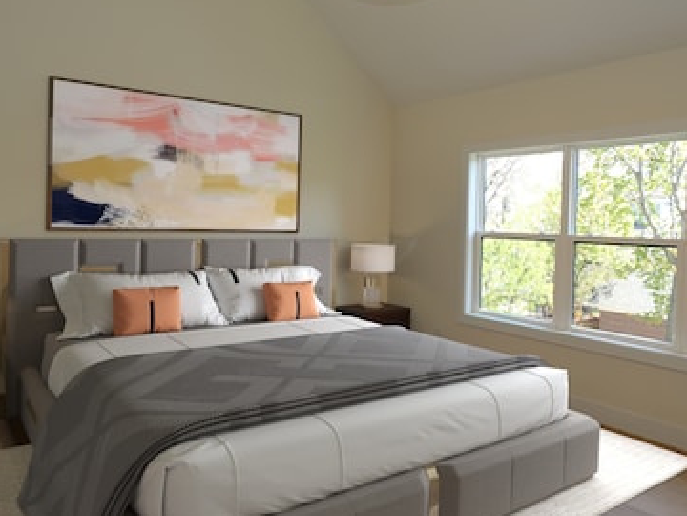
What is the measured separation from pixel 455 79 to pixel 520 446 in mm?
3172

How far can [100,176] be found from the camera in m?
3.99

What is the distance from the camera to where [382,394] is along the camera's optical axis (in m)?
2.47

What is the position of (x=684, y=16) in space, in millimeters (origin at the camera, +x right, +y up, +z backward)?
(1991, 1413, -3294)

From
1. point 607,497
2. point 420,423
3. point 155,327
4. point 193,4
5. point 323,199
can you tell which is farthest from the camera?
point 323,199

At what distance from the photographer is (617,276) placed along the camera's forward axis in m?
4.01

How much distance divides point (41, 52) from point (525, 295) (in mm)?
3877

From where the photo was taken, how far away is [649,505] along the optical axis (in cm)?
284

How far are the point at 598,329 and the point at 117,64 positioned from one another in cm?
386

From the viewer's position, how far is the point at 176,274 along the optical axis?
13.0 ft

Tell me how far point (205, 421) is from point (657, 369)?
2988mm

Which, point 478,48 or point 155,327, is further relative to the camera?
point 478,48

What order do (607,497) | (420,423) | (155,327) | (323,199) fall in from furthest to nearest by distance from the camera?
(323,199), (155,327), (607,497), (420,423)

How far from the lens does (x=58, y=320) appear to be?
12.5ft

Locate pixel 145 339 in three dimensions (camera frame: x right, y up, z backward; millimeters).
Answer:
(-1128, -458, -3393)

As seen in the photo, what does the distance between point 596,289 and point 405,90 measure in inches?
96.0

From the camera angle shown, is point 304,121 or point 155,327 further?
point 304,121

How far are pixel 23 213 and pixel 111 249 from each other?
0.57m

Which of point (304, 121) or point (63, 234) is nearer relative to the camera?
point (63, 234)

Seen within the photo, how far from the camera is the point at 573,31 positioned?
3.78m

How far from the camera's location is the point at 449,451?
2476 millimetres

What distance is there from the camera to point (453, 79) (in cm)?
480

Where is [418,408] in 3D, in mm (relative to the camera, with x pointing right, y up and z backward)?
(312, -611, -2419)
